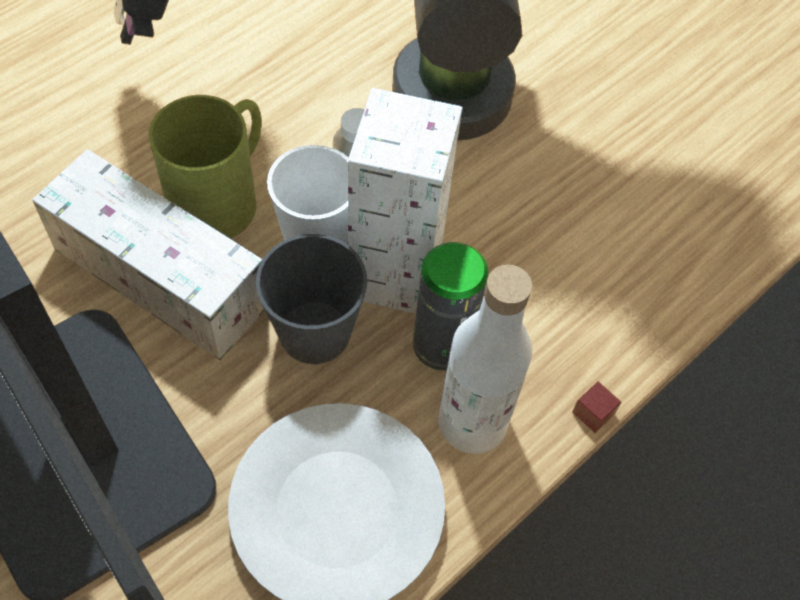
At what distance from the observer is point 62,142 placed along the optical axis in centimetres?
101.5

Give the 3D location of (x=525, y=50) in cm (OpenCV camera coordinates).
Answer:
(13.5, -26.8, 110.3)

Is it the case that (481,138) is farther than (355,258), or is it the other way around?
(481,138)

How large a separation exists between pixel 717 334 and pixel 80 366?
22.63 inches

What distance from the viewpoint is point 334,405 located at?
0.867 m

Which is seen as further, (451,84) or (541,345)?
(451,84)

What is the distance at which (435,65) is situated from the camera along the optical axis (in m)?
0.952

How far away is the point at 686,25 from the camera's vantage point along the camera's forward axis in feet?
3.714

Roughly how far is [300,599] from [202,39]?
0.606m

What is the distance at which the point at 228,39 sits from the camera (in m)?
1.092

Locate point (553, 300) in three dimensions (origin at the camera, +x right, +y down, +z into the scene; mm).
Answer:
(142, 0, 949)

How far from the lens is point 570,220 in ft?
3.263

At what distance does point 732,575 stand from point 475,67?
1.006m

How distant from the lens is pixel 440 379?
903mm

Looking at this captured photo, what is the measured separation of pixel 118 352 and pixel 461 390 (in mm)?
313

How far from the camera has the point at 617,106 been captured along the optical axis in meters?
1.069

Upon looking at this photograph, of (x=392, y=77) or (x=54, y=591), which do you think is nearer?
(x=54, y=591)
